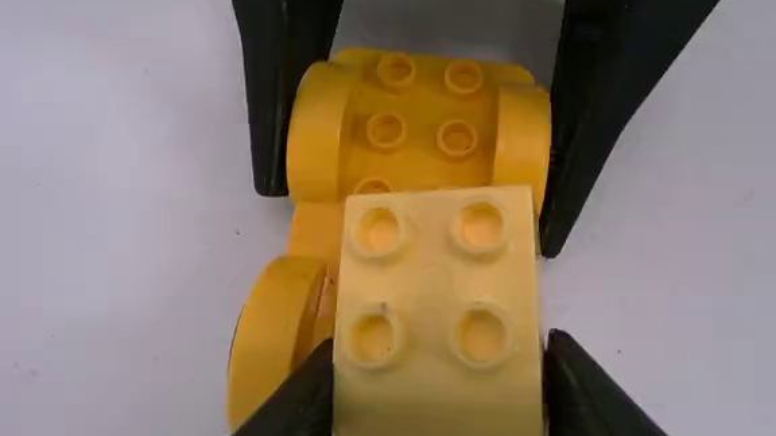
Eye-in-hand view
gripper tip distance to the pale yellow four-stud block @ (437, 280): 2 cm
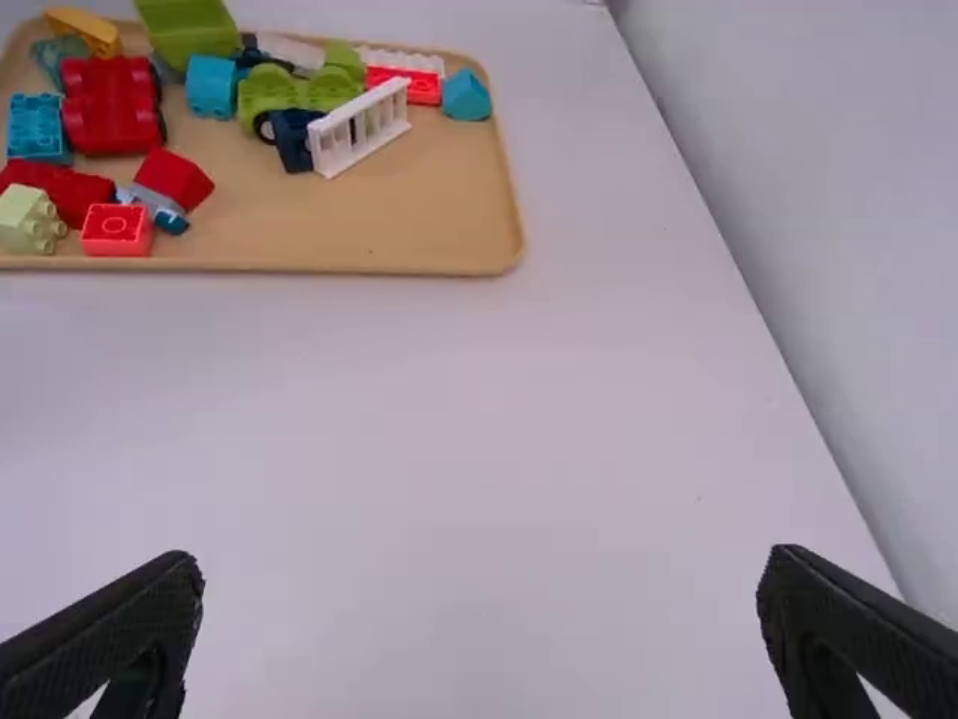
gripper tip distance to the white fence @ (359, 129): 42 cm
